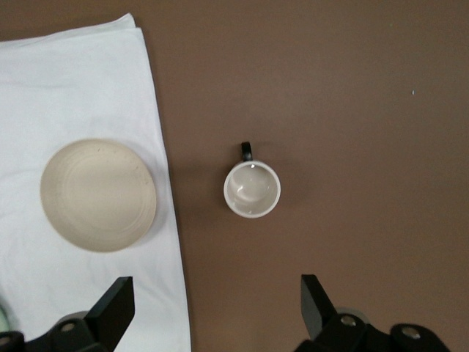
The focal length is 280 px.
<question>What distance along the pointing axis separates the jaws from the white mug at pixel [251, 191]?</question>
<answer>That'd be 39.8 centimeters.</answer>
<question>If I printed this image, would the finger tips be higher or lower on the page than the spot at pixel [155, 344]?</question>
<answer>The finger tips are higher in the image.</answer>
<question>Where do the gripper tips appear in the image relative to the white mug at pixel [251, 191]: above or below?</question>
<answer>In the image, the gripper tips are below the white mug at pixel [251, 191].</answer>
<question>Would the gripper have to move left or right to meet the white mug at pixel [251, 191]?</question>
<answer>Right, that's it.</answer>
